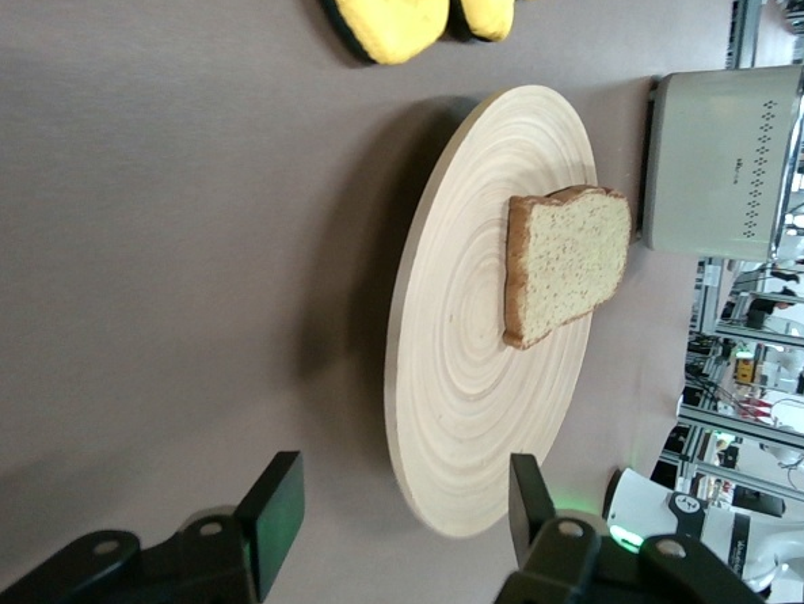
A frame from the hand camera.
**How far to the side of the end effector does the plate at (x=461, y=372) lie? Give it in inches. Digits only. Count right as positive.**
+1.0

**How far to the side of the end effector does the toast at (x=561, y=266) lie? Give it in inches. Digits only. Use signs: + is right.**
+4.2

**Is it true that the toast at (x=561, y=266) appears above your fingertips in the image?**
yes

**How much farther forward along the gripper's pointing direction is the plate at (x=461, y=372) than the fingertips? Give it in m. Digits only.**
0.201

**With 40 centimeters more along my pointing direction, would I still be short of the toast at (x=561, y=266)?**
no

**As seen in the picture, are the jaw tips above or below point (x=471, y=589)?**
above

